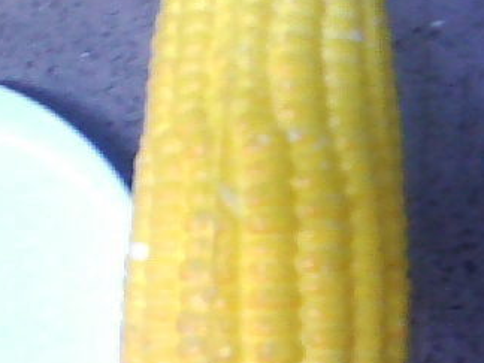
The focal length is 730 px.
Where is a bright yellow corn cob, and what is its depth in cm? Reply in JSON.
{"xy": [265, 356], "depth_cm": 9.9}
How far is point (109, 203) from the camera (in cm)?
21.0
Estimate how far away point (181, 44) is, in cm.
11.5
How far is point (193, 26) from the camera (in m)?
0.12
